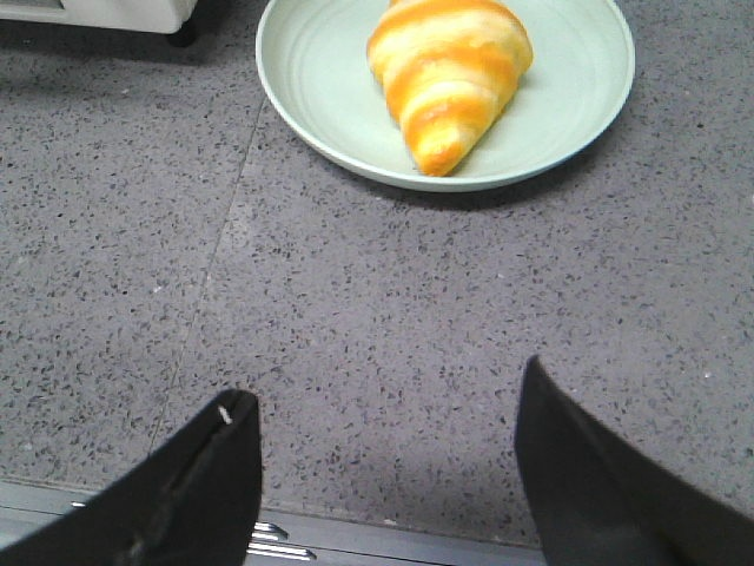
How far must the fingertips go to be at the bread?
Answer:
About 0.209 m.
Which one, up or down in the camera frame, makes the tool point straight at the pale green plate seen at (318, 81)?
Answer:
Up.
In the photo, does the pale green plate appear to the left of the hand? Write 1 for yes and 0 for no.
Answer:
1
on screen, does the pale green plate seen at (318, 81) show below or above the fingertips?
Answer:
Above.
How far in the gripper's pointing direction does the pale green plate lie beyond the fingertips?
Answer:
About 0.241 m.
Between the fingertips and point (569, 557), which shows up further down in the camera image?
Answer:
Point (569, 557).
